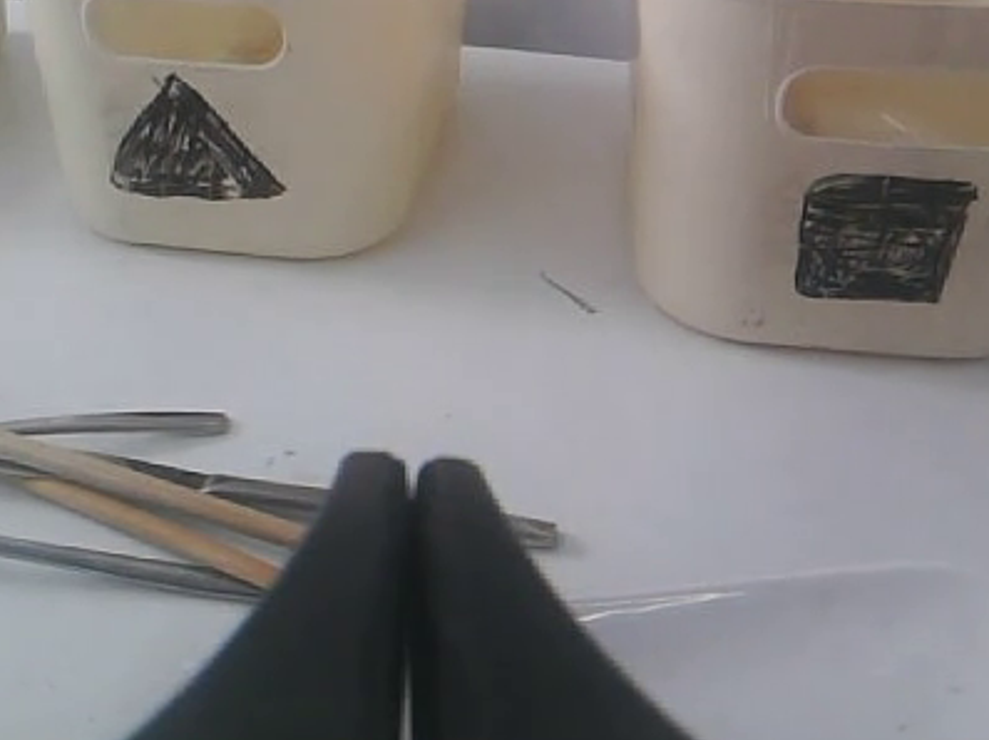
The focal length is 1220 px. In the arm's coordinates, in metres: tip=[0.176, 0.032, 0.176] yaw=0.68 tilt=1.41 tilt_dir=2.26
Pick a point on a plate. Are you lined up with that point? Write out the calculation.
Plate: at (861, 711)
Spot straight below the gripper: below the image
Gap right in the image ≈ 0.113 m
Gap up in the image ≈ 0.124 m
Image right, in the arm's axes = (cos(yaw), sin(yaw)) = (cos(0.68), sin(0.68)) = (0.778, 0.629)
Image up, in the arm's axes = (-sin(yaw), cos(yaw)) = (-0.629, 0.778)
Move = gap right * image right + gap up * image up = 0.113 * (0.778, 0.629) + 0.124 * (-0.629, 0.778) = (0.010, 0.168) m
New position = tip + move = (0.176, 0.032) + (0.010, 0.168) = (0.186, 0.200) m
Length of the move = sqrt(0.010^2 + 0.168^2) = 0.168 m
Lined up (within 0.02 m)? 0.168 >= 0.02, so no
